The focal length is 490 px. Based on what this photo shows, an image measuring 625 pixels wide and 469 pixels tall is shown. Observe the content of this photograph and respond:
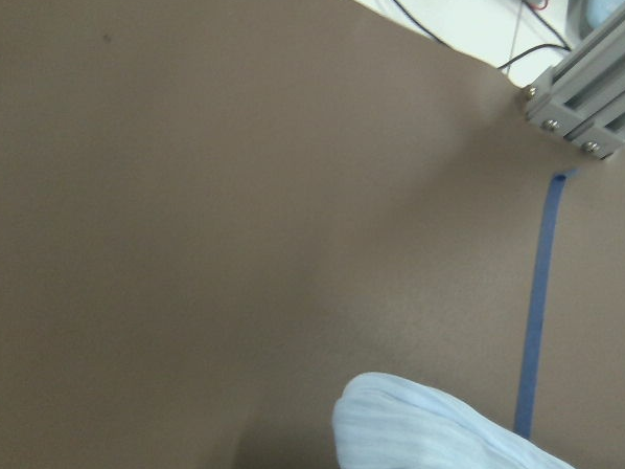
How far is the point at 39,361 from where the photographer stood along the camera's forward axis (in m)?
0.194

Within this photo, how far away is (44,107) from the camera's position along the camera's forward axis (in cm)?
23.6

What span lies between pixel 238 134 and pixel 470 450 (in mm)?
186

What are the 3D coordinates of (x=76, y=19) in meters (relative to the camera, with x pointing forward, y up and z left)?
(0.260, 0.114, 0.125)

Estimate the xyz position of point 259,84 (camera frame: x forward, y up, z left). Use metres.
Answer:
(0.278, 0.085, 0.030)

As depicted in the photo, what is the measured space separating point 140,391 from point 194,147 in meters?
0.121

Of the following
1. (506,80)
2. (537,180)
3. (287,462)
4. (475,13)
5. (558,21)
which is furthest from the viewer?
(558,21)

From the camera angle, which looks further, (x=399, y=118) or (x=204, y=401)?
(x=399, y=118)

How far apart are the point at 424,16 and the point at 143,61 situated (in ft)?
1.147

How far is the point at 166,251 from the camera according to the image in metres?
0.226

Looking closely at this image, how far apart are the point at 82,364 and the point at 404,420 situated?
13.0 centimetres

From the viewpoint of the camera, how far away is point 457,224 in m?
0.279

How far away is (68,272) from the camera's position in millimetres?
210

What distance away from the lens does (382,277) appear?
0.826 feet

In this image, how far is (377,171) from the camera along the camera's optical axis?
0.278m

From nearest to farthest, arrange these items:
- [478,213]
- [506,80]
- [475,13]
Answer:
[478,213]
[506,80]
[475,13]

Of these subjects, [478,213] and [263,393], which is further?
[478,213]

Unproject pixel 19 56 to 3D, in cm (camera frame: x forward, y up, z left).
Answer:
(24.3, 8.8, 14.5)

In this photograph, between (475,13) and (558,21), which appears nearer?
(475,13)

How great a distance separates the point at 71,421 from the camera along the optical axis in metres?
0.190

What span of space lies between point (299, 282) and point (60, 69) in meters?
0.160

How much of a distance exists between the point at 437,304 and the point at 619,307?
0.124m

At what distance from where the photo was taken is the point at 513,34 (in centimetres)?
54.0
